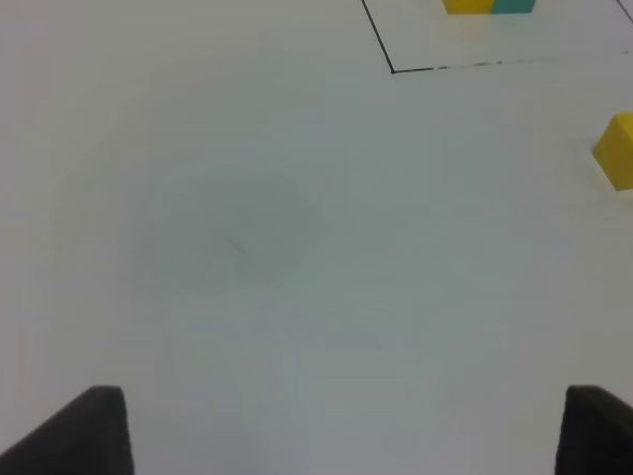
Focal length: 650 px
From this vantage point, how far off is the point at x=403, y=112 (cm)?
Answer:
48.9cm
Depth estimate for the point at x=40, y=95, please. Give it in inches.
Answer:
18.5in
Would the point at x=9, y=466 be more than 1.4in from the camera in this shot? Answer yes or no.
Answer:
yes
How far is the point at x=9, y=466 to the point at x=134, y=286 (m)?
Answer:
0.305m
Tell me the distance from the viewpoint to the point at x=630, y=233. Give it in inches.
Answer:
17.2in
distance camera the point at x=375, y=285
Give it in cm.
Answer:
39.8cm
